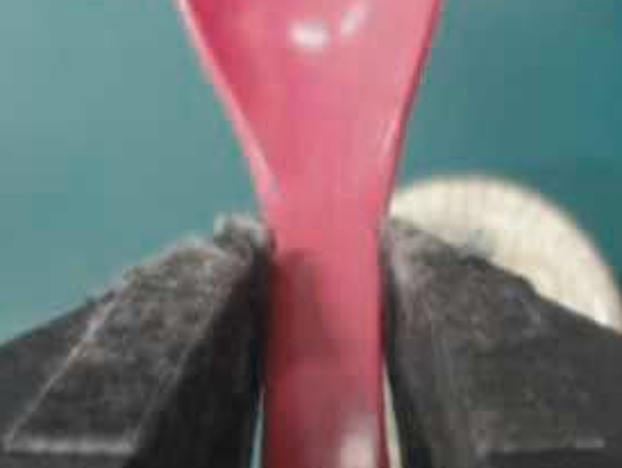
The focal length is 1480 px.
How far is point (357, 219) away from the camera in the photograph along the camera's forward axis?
0.548ft

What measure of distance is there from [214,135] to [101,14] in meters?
0.047

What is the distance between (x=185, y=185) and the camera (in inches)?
12.66

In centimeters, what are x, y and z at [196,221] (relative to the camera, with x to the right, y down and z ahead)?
(-2.4, -0.3, 31.6)

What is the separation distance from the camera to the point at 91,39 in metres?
0.346

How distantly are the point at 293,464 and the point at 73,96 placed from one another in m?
0.200

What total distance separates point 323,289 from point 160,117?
176 millimetres

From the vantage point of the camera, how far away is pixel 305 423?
156 millimetres

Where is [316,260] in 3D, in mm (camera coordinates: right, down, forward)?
(1, 3, 165)

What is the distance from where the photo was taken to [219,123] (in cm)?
32.7

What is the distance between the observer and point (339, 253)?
0.541 feet

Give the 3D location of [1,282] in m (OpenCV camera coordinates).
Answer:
(-0.067, 0.010, 0.320)

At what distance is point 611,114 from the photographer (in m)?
0.307

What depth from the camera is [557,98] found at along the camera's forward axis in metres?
0.312

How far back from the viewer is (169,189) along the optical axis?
0.322m
